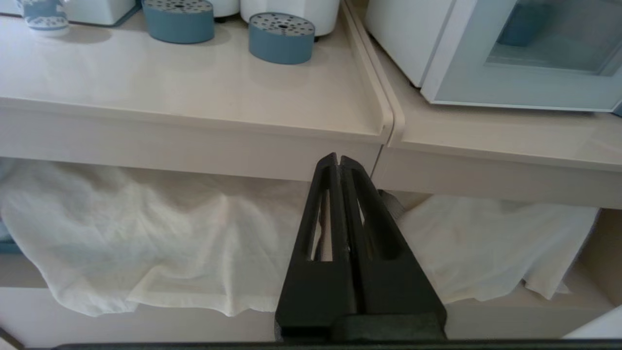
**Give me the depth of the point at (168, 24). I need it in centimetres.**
~53.3 centimetres

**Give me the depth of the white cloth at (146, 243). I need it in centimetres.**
~71.4 centimetres

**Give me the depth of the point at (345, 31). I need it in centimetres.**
~70.8 centimetres

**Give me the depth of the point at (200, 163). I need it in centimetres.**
~45.8 centimetres

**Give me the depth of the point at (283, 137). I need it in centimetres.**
~42.5 centimetres

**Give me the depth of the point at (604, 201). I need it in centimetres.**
~54.6 centimetres

